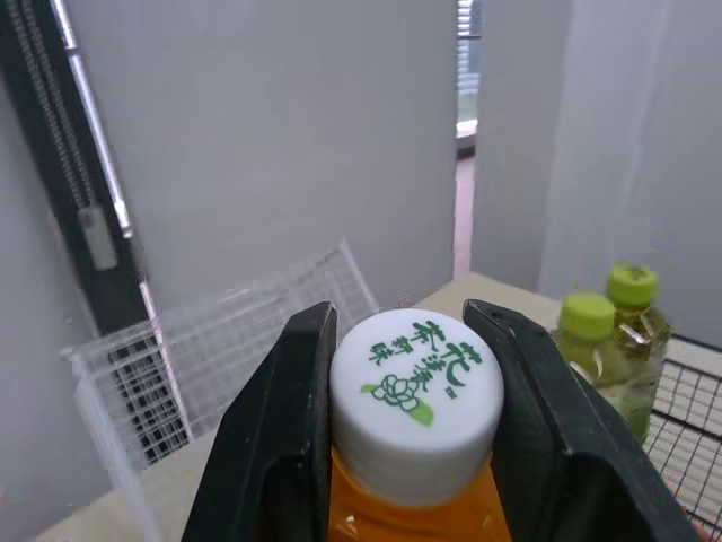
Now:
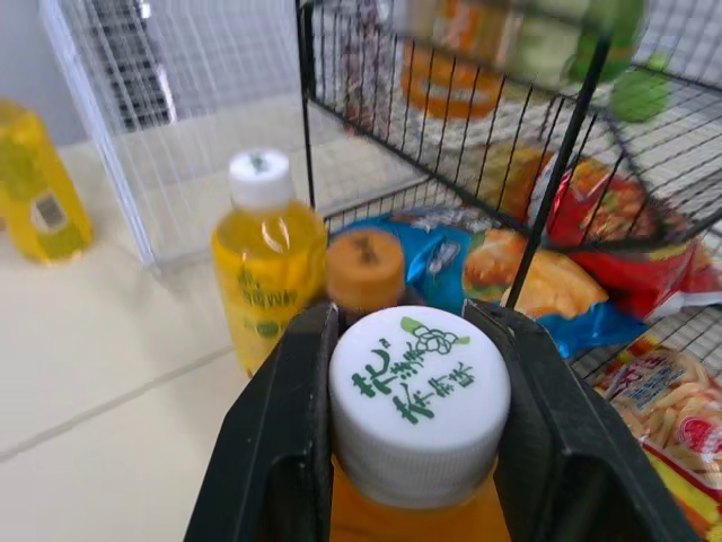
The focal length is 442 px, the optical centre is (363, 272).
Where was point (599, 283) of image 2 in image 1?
out of view
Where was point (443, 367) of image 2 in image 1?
moved
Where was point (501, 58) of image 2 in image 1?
hidden
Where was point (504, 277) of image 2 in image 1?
out of view
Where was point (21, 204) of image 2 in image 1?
out of view
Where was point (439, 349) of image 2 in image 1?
moved
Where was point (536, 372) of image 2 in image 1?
on the gripper
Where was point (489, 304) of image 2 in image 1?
on the gripper
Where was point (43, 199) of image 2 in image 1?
out of view
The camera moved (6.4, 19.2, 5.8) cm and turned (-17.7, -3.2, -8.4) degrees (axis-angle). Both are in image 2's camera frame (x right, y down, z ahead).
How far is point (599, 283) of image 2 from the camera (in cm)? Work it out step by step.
In image 1: out of view, so can't triangulate
Depth by eye ≈ 27.5 cm
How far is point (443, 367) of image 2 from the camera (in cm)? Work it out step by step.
In image 1: it moved, so can't triangulate
Depth by eye ≈ 7.5 cm
